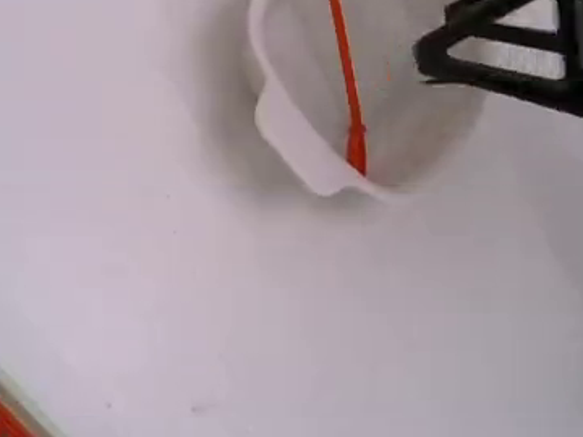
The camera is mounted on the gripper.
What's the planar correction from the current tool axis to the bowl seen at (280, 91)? left: 0.008 m; down: 0.040 m
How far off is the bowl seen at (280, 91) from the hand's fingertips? 0.214 m
